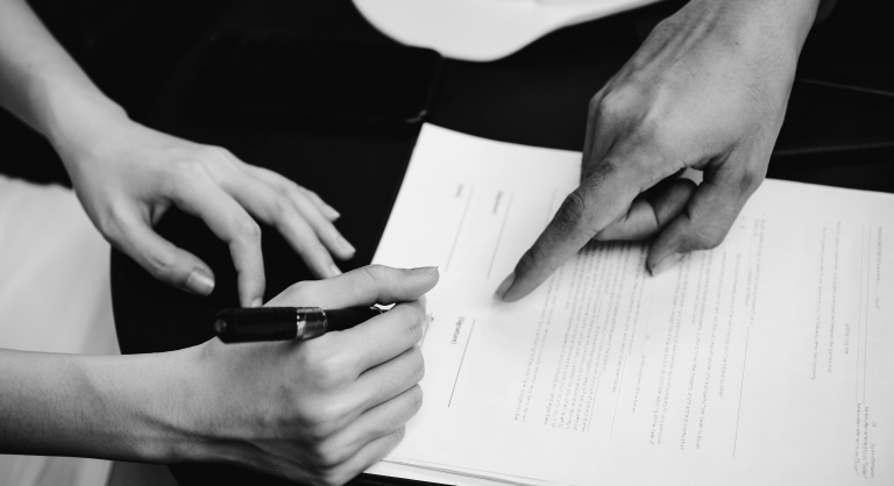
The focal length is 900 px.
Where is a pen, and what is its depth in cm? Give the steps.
Position in the image: (286, 322)
Opposite edges: (214, 328), (384, 311)
Size in pixels = √((384 − 214)² + (328 − 311)²) = 171 px
Real size ≈ 8.3 cm
Depth = focal length × real size / size in pixels = 900 × 8.3 / 171 = 43.7 cm
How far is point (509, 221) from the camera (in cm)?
61.1
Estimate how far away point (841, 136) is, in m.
0.613
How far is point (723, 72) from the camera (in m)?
0.577
